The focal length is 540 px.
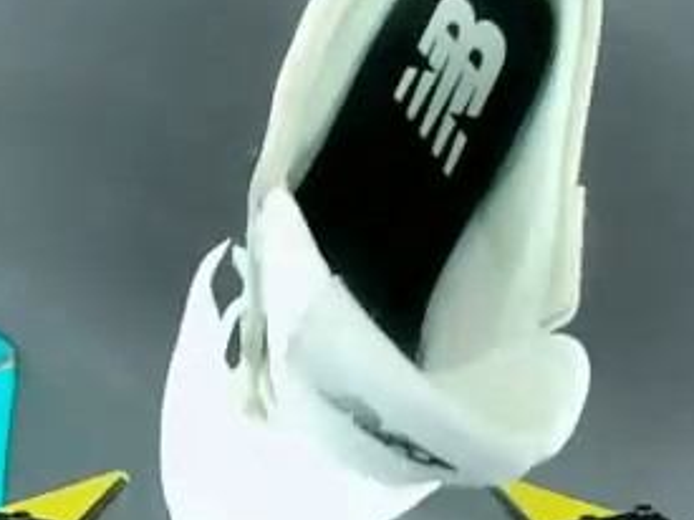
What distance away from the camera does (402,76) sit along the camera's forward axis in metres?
0.168

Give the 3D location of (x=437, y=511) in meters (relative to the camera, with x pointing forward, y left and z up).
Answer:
(0.227, -0.044, -0.117)

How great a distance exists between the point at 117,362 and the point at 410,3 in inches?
7.77

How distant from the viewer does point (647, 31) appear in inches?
7.88

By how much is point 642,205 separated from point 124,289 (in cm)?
23.4

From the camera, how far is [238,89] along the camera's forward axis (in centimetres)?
21.5

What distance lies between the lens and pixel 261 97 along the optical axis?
215 millimetres

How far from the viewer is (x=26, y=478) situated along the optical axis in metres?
0.243

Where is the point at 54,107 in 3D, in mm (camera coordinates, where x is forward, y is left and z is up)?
(221, 139, 75)

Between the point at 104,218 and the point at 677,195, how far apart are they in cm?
26.0

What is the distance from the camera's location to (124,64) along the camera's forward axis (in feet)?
0.710

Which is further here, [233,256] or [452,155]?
[233,256]

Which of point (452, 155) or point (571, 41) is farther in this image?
point (452, 155)

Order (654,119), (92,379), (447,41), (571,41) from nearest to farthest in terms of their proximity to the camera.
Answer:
(571,41) < (447,41) < (654,119) < (92,379)

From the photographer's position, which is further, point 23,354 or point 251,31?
point 23,354

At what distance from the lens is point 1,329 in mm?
234

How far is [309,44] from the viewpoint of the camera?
0.443ft

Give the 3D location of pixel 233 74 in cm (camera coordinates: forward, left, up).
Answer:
(21.4, 4.7, 8.0)

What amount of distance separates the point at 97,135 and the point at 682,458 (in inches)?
12.78

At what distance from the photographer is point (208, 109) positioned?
21.6 centimetres

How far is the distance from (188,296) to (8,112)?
0.136 metres

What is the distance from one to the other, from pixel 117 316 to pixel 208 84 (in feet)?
0.370

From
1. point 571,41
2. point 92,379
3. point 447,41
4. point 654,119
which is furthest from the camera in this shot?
point 92,379
